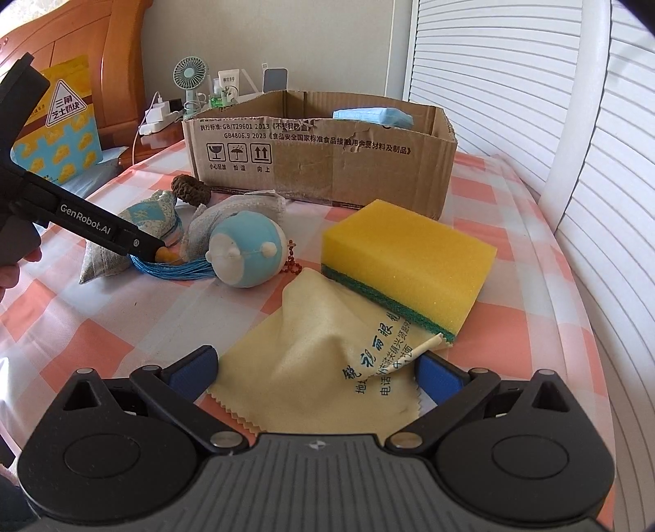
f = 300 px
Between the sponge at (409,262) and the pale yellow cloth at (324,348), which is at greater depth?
sponge
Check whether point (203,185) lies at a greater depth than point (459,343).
yes
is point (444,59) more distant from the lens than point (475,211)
yes
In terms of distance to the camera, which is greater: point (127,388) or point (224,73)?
point (224,73)
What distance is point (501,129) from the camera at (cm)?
43.9
